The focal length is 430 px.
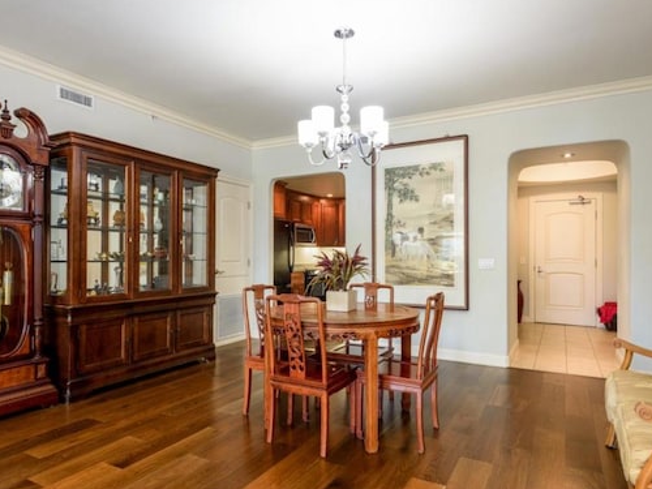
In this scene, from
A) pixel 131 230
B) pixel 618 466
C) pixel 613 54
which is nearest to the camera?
pixel 618 466

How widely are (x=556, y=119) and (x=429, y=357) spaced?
289 centimetres

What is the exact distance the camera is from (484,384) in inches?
152

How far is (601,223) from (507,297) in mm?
3669

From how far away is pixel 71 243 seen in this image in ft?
11.6

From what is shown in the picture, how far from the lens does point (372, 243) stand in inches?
205

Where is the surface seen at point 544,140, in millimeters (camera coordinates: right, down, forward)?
(2191, -1045, 4304)

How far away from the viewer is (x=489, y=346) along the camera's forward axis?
4542 mm

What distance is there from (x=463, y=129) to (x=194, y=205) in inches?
121

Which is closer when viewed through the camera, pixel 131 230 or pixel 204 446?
pixel 204 446

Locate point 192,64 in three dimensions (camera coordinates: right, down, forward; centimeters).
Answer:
(-111, -150, 362)

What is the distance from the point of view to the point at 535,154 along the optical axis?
4.63 metres

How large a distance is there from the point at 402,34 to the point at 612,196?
5633 millimetres

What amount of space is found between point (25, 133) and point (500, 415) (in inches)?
175

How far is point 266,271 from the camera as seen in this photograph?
6.04 meters

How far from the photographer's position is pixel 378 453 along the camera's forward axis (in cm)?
255

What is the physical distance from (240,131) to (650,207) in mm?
4526

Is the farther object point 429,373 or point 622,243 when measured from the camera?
point 622,243

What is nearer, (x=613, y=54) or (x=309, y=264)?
(x=613, y=54)

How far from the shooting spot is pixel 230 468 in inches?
93.6

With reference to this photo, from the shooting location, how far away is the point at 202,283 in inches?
190

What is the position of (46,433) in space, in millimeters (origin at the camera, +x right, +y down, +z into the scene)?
(-1832, 1240, 2850)

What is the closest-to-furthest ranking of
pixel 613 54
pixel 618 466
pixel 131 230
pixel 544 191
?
1. pixel 618 466
2. pixel 613 54
3. pixel 131 230
4. pixel 544 191
